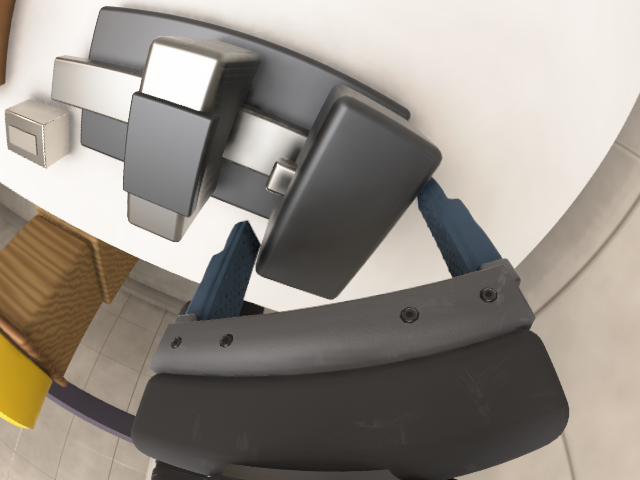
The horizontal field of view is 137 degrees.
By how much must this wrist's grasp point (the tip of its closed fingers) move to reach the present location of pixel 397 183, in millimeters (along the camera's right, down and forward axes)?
(29, -11, -34)

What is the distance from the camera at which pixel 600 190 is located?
0.720 feet

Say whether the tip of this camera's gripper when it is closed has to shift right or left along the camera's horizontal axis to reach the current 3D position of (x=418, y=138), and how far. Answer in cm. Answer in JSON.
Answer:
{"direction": "right", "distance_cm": 3.7}

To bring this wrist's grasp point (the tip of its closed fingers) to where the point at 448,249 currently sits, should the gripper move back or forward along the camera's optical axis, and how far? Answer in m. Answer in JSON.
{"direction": "back", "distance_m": 0.052}

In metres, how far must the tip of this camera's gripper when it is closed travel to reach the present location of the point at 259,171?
0.06

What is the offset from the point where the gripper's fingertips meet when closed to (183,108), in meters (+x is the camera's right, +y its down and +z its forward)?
(-0.065, -0.040, -0.060)

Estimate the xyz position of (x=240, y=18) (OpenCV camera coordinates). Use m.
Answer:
(-0.056, -0.157, 0.139)

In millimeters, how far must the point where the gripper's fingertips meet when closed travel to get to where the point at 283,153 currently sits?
53

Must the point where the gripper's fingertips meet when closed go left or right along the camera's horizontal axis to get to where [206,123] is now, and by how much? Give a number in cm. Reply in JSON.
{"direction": "left", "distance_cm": 5.4}

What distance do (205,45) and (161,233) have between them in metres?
0.10

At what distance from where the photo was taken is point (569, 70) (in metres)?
0.13

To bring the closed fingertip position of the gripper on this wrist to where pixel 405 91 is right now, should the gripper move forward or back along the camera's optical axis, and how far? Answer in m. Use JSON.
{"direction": "forward", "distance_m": 0.019}

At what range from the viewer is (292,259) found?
15.0cm

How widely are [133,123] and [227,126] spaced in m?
0.06

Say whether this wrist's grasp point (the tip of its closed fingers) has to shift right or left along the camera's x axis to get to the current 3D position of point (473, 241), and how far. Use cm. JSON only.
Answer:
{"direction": "right", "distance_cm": 4.9}

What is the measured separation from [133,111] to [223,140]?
0.06m

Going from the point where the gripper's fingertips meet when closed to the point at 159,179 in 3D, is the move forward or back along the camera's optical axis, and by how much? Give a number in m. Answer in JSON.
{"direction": "back", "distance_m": 0.040}

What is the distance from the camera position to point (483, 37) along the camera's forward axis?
13.7cm

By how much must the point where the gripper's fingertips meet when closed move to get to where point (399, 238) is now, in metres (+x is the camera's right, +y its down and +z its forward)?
(0.071, 0.014, 0.103)

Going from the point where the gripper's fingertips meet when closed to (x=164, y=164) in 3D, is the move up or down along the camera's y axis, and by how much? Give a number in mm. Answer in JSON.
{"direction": "up", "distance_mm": 20}
